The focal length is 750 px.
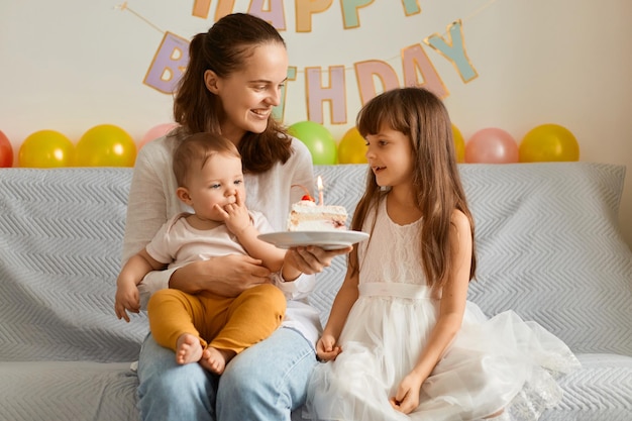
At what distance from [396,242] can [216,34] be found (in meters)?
0.67

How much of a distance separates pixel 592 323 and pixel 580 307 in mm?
59

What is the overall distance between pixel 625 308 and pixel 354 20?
1.49m

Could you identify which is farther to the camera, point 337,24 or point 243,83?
point 337,24

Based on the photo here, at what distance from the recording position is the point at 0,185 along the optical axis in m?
2.41

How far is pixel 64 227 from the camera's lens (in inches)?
93.0

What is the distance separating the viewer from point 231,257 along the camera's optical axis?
64.1 inches

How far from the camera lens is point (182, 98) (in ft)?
6.34

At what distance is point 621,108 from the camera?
2.86 m

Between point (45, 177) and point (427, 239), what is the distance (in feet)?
4.42

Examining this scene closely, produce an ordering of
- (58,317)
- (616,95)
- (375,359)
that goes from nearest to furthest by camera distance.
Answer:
(375,359) → (58,317) → (616,95)

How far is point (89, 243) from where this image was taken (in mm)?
2344

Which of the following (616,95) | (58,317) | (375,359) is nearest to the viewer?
(375,359)

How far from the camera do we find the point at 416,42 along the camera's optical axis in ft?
9.74

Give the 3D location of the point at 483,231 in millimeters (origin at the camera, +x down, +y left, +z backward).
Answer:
(66, -524, -2359)

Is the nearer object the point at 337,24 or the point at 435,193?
the point at 435,193

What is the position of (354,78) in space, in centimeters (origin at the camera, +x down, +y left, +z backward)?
(-52, -15, -297)

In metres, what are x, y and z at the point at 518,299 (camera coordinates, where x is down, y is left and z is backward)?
(0.27, -0.61, -2.26)

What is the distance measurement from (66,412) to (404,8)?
6.61 feet

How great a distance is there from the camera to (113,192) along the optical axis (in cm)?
240

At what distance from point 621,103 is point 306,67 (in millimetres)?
1216

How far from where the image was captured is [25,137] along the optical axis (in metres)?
2.95

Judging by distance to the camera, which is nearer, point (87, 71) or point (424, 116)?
point (424, 116)
